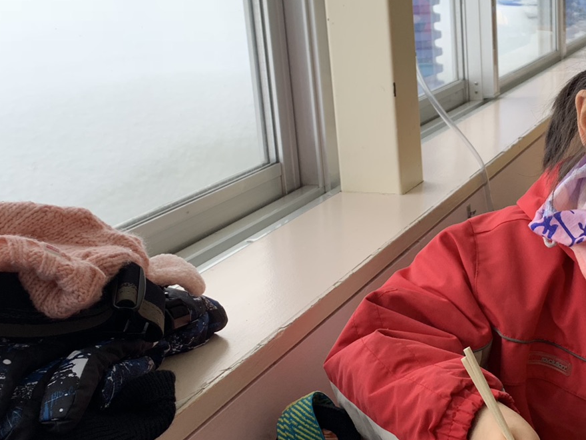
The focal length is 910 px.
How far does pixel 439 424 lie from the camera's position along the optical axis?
3.24 feet

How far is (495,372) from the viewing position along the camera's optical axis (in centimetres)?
126

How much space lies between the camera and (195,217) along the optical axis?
1708 mm

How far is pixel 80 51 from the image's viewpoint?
4.82 ft

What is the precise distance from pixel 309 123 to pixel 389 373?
100 cm

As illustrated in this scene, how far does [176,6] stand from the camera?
5.50 feet

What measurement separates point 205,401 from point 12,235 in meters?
0.27

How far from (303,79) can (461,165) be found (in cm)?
46

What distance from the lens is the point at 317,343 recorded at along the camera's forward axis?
1325 mm

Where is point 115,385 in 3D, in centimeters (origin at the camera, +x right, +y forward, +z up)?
(-17, 93, -16)

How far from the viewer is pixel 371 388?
1058mm

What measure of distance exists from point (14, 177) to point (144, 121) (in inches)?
12.1

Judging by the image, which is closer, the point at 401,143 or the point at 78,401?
the point at 78,401

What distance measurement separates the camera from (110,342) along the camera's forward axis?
974 millimetres

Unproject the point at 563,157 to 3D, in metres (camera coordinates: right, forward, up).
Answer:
(0.40, 1.30, 0.09)

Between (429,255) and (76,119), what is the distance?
61 centimetres

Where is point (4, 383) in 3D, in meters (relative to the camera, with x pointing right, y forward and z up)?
(-0.26, 0.87, -0.15)

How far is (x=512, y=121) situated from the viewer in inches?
106

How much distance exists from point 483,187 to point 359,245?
0.66 m

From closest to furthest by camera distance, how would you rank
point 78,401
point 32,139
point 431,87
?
point 78,401 < point 32,139 < point 431,87

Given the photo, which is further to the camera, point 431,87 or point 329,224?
point 431,87

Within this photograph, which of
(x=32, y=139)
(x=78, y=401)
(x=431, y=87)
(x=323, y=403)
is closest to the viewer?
(x=78, y=401)

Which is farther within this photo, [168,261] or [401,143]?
[401,143]
